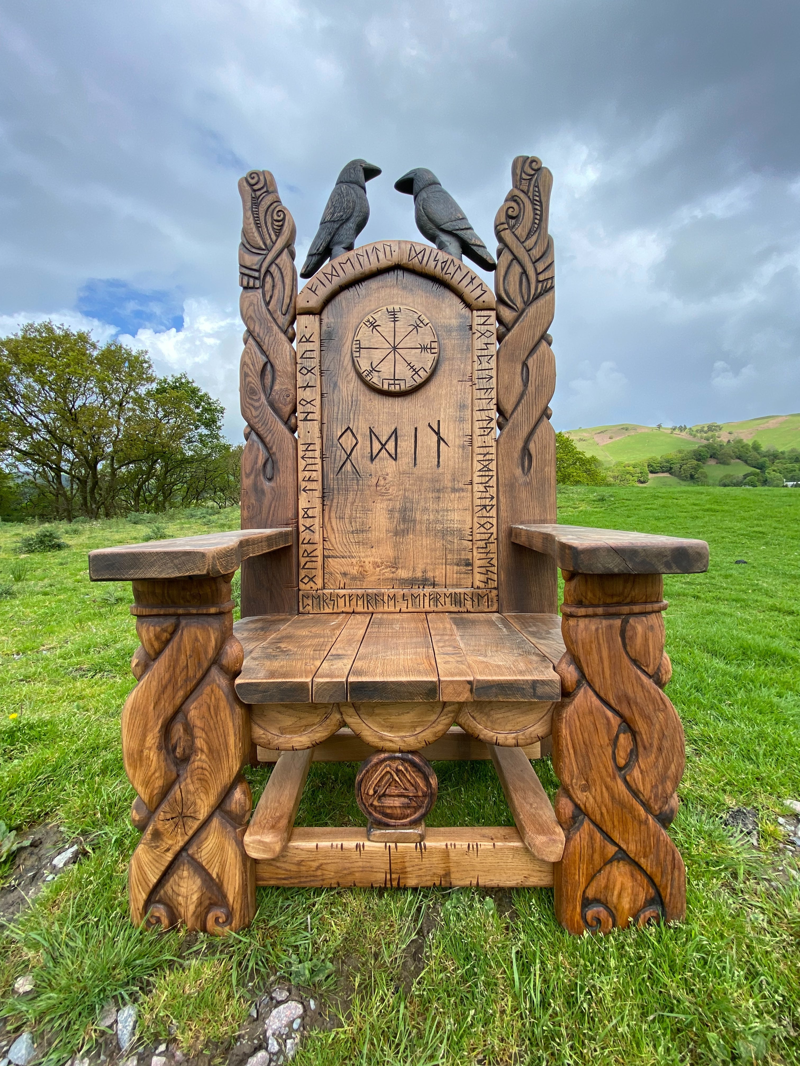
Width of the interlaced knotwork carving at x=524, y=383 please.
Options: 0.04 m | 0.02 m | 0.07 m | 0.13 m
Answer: 0.13 m
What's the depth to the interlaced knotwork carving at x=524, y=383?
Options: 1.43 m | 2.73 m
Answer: 1.43 m
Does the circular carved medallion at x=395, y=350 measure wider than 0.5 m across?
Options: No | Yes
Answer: No
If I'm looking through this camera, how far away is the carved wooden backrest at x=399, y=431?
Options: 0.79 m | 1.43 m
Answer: 1.43 m
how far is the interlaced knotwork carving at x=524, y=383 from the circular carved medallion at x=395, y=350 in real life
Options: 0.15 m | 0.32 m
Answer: 0.32 m
